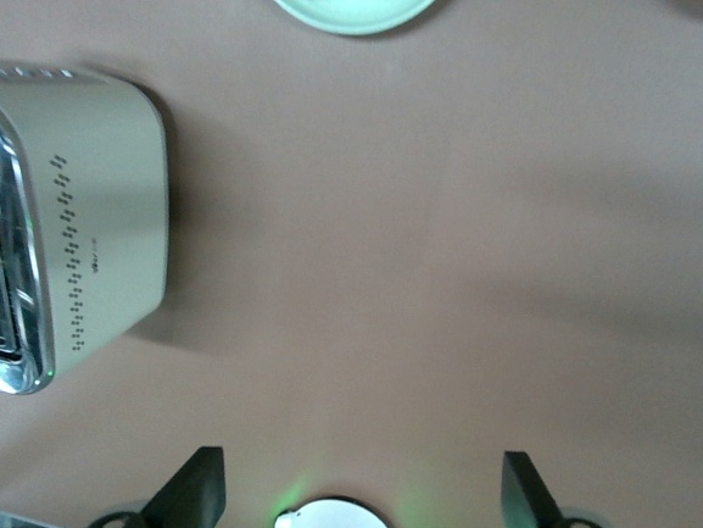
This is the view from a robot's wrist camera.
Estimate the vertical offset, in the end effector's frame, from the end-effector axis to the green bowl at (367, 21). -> Up by 26.8 cm.
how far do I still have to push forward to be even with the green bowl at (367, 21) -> 24.4 cm.
